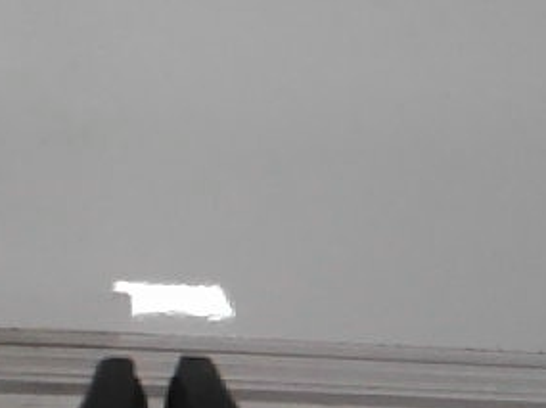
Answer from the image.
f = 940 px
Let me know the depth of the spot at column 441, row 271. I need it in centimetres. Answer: 19.2 centimetres
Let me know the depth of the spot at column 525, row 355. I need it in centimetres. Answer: 19.6 centimetres
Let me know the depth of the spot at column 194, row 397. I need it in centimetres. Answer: 10.1 centimetres
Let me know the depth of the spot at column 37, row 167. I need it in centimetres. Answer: 17.4 centimetres
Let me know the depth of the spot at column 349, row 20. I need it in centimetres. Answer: 18.9 centimetres
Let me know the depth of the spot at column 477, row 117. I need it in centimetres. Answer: 19.5 centimetres
